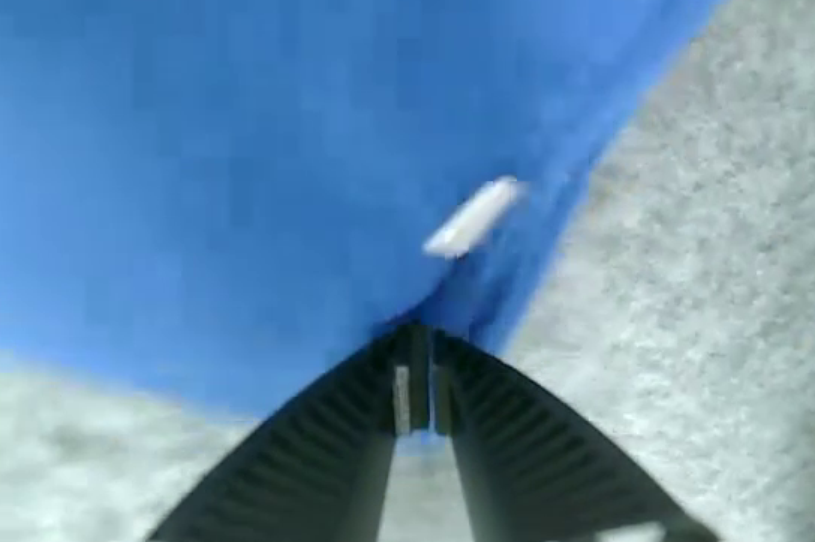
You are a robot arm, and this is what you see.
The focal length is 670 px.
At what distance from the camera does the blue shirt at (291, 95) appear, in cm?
I'd say 12.8 centimeters.
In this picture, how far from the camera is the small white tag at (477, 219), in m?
Roughly 0.136 meters from the viewpoint.
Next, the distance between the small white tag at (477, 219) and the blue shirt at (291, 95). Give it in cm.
Close to 4.3 centimeters.
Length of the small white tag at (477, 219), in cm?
Somewhere around 2.3 centimeters.
